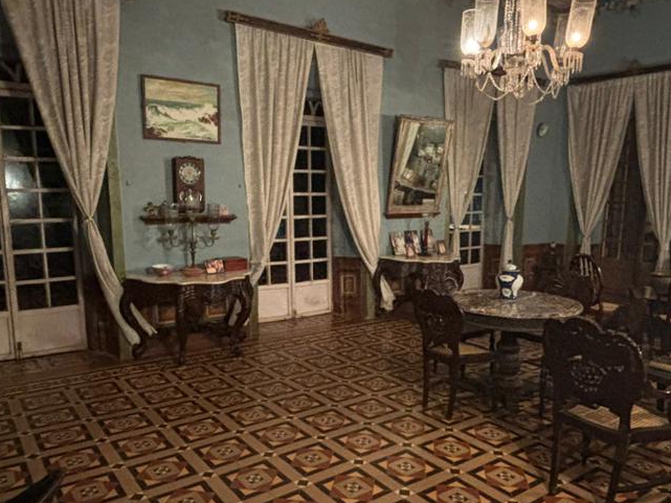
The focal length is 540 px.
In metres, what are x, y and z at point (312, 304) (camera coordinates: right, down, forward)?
(-0.29, 0.67, 6.54)

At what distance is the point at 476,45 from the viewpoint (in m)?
3.66

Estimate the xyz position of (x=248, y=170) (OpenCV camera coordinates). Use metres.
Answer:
(-0.87, -0.78, 5.43)

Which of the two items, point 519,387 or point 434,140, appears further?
point 434,140

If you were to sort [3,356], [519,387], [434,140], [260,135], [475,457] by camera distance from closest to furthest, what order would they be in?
[475,457] < [519,387] < [3,356] < [260,135] < [434,140]

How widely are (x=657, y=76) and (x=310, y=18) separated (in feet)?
15.1

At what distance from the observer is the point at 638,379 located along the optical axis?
2.35 m

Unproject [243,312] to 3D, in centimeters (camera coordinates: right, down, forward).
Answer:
(-84, 57, 486)

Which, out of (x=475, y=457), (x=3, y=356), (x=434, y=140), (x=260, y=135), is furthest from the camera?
(x=434, y=140)

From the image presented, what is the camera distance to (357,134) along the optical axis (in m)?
6.24

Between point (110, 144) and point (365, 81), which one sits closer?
point (110, 144)

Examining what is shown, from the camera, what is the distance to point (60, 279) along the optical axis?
4.87m

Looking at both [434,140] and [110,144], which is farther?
[434,140]

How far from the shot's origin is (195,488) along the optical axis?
2686 millimetres

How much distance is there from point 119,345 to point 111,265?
0.72 meters

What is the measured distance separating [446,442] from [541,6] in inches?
108

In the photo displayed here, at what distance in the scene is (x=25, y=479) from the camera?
2747 millimetres

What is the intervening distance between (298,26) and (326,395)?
378 centimetres

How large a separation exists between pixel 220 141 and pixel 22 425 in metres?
3.04

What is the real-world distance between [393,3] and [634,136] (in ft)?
12.6

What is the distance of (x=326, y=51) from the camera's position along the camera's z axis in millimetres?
5856

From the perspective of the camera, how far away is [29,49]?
4.29 metres

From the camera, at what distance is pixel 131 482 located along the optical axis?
2.74 meters
